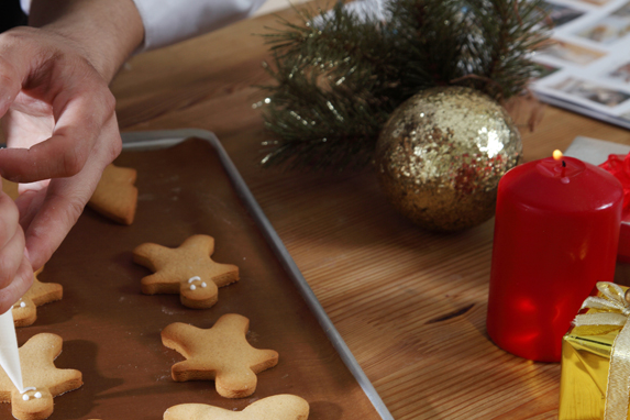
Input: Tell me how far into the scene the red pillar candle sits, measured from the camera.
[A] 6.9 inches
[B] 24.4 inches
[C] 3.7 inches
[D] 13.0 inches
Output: [B]
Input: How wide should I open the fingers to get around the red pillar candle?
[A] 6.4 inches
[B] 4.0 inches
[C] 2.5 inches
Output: [C]
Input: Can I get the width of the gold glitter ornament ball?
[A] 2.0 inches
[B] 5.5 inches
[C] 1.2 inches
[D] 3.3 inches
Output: [D]
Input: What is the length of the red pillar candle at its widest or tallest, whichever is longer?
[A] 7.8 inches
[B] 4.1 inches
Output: [B]
